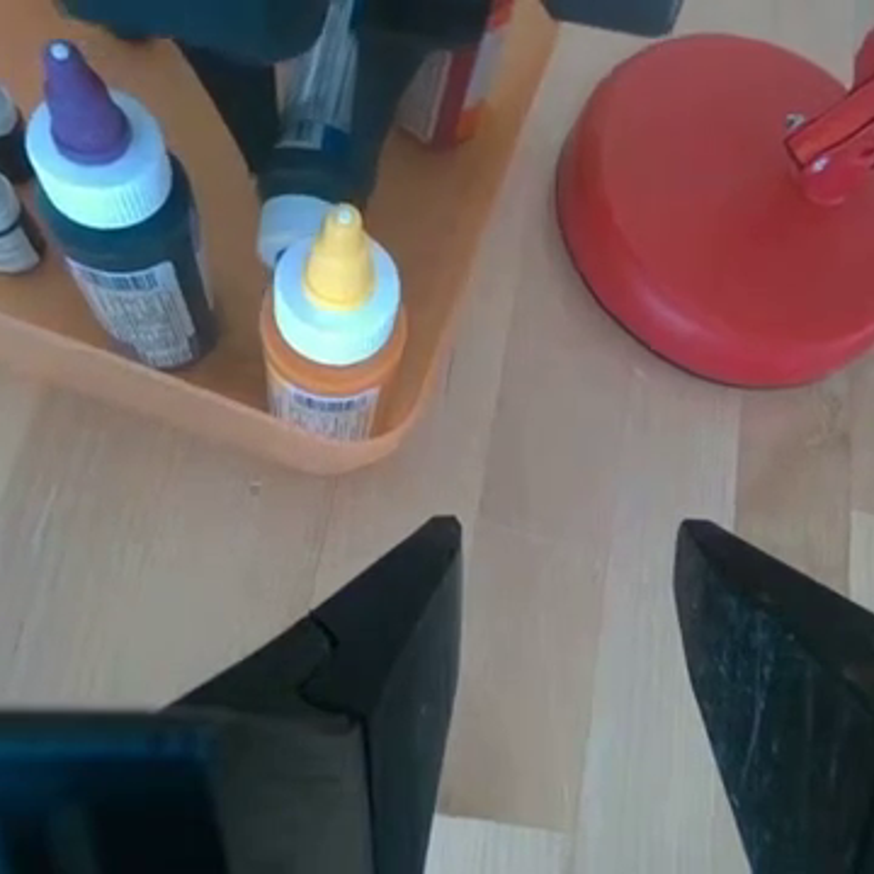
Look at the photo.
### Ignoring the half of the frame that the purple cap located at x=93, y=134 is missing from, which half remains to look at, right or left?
Left.

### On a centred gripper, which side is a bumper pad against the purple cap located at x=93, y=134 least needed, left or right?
Right.

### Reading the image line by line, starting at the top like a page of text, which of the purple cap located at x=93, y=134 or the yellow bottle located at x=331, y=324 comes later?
The yellow bottle.

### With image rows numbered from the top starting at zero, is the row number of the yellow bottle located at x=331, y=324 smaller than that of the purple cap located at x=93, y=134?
No.

